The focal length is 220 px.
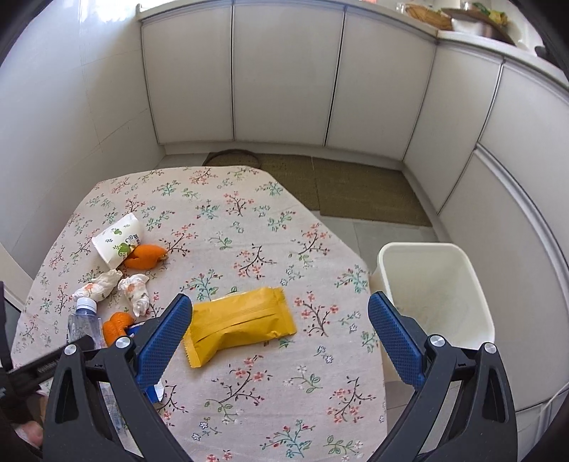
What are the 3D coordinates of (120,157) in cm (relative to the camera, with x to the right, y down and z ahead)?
(-61.4, -29.9, 64.4)

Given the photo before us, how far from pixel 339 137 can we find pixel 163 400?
1.005 meters

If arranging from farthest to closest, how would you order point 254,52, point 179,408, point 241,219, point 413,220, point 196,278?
point 413,220 > point 254,52 > point 241,219 > point 196,278 > point 179,408

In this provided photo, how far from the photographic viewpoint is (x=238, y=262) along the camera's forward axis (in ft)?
0.954

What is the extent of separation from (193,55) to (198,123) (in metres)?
0.321

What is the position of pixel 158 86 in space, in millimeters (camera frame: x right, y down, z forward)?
(-518, -635, 674)

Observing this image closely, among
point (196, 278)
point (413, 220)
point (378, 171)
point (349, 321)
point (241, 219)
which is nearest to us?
point (349, 321)

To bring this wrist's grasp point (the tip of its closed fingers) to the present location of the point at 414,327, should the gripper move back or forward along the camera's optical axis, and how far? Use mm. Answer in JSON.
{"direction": "back", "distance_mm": 56}

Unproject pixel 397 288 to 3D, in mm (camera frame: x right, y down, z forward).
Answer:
(241, 109, 399)

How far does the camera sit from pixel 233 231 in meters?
0.324

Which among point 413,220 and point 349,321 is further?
point 413,220

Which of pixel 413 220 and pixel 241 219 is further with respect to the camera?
pixel 413 220

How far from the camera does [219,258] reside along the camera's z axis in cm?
29.2

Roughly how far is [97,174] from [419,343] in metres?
0.859

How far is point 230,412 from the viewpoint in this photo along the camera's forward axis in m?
0.166

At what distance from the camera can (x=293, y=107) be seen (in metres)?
0.777

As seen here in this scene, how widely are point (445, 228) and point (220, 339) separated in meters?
0.777

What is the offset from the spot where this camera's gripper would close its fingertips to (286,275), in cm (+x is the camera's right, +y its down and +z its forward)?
(0.7, 1.6, 15.3)

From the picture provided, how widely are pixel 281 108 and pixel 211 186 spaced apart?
1.948ft

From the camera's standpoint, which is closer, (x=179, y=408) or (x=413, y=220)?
(x=179, y=408)

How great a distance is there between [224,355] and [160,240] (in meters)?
0.196

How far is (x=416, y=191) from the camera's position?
0.862 m

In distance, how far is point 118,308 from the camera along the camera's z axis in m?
0.227

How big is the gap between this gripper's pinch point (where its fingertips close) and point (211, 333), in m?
0.123

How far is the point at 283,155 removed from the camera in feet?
3.224

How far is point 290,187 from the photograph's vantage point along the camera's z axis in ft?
2.718

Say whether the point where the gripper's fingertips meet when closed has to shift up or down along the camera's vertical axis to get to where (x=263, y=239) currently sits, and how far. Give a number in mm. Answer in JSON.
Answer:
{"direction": "up", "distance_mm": 30}
